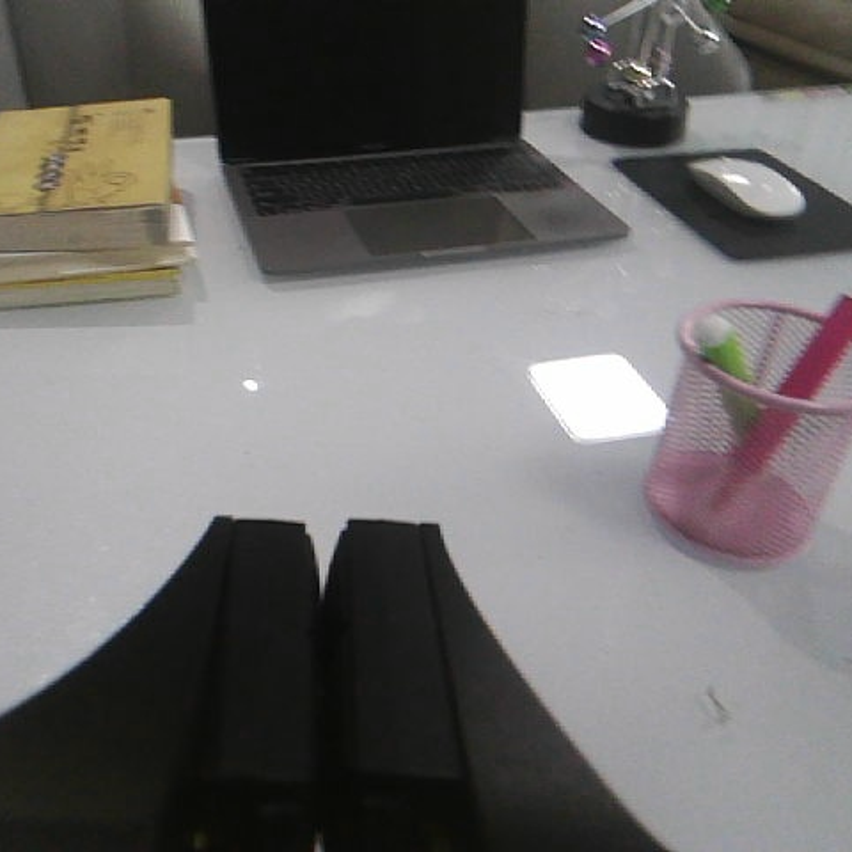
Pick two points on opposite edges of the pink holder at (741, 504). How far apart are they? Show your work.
Physical size ~ 12.6 cm
Edge pixels: (690, 539), (806, 312)
Apparent size = sqrt((806 - 690)**2 + (539 - 312)**2) = 255 px
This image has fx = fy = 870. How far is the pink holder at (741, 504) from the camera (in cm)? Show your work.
Depth = focal length * physical size / apparent size = 870 * 12.6 / 255 = 43.0 cm
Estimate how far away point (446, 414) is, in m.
0.527
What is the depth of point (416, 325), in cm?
61.0
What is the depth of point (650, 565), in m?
0.430
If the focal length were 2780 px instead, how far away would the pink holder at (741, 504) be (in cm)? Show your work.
Depth = focal length * physical size / apparent size = 2780 * 12.6 / 255 = 137.4 cm
